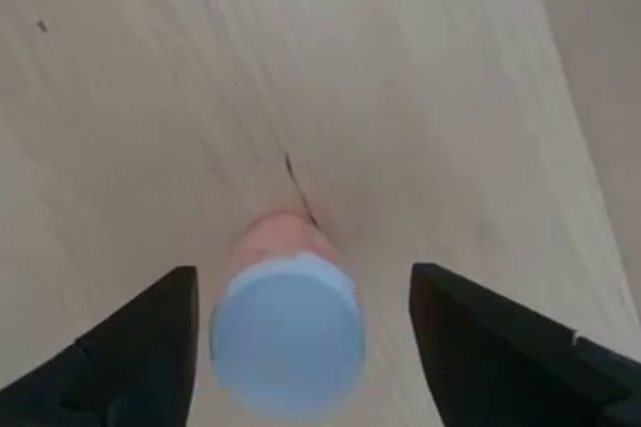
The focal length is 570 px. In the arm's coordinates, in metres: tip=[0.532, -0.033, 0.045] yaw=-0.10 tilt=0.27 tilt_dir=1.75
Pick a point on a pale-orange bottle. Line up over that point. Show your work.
Pale-orange bottle: at (285, 330)
Going straight down, the gripper lands at: (312, 285)
Gap right in the picture ≈ -0.005 m
Gap up in the picture ≈ -0.004 m
Picture right, in the arm's axes = (cos(yaw), sin(yaw)) = (cos(-0.10), sin(-0.10)) = (0.995, -0.100)
Picture up, in the arm's axes = (-sin(yaw), cos(yaw)) = (0.100, 0.995)
Move = gap right × picture right + gap up × picture up = -0.005 × (0.995, -0.100) + (-0.004) × (0.100, 0.995) = (-0.005, -0.003) m
Goal = tip + move = (0.532, -0.033) + (-0.005, -0.003) = (0.527, -0.036) m
Distance to move = √((-0.005)² + (-0.003)²) = 0.006 m
Lined up to begin with (within 0.02 m)? 0.006 < 0.02, so yes
